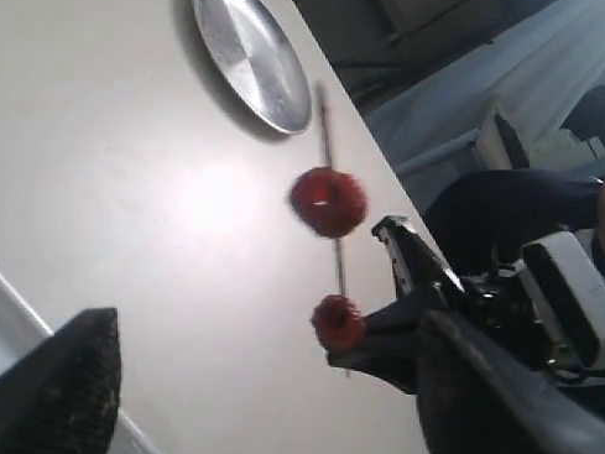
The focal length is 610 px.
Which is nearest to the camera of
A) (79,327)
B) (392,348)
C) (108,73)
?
(79,327)

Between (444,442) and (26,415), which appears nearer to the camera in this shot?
(26,415)

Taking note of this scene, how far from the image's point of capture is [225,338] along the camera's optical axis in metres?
0.45

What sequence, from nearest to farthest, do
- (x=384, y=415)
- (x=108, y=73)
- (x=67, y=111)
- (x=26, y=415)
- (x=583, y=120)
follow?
(x=26, y=415) < (x=67, y=111) < (x=108, y=73) < (x=384, y=415) < (x=583, y=120)

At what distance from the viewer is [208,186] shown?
0.51m

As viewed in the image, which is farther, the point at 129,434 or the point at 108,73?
the point at 108,73

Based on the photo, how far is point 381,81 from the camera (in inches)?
86.32

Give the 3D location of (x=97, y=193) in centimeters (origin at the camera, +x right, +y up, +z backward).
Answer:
(-13.7, 2.2, -40.1)

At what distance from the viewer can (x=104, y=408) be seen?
0.11 m

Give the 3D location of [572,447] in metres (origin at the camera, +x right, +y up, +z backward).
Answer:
(0.032, -0.026, -0.076)

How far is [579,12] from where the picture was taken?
1.85 metres

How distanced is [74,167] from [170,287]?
0.342 feet

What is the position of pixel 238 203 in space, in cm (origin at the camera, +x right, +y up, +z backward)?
(-5.7, 2.1, -53.4)

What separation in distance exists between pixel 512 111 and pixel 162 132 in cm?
168.9

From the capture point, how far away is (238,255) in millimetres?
505

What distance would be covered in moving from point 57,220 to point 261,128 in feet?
0.96

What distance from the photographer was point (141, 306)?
39.7 cm

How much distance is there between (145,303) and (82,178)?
9.2cm

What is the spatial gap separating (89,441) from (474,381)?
6.3 centimetres

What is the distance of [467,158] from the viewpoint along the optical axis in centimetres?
180.3

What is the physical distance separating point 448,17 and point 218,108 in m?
3.01

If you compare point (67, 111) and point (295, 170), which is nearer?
point (67, 111)

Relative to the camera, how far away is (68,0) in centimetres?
45.2
